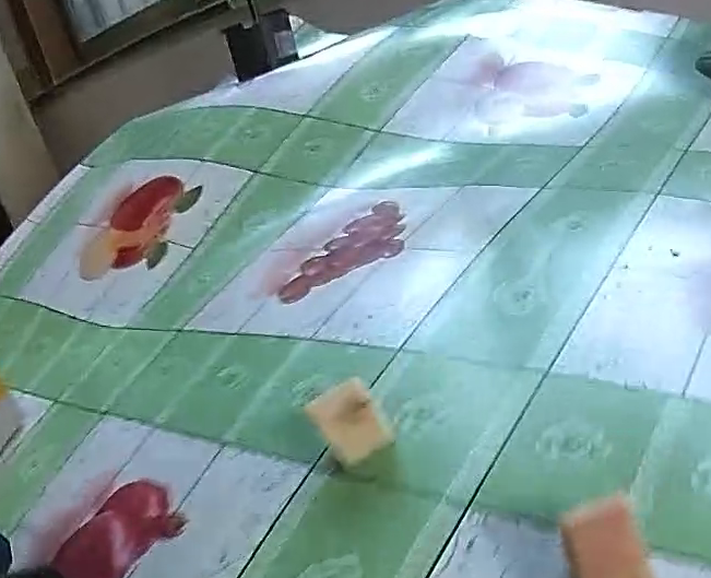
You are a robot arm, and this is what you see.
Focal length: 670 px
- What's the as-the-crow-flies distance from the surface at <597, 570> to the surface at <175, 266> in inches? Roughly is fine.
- 14 inches.
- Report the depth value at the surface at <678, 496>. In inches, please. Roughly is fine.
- 6 inches.
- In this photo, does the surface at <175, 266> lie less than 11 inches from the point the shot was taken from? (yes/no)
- No.
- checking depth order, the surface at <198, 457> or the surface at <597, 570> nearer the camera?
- The surface at <597, 570>.
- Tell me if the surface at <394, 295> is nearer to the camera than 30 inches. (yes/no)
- Yes.
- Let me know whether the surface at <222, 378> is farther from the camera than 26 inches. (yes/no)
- No.
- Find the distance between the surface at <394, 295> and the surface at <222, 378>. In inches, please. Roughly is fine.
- 3 inches.
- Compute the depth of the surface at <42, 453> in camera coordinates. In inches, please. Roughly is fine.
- 12 inches.
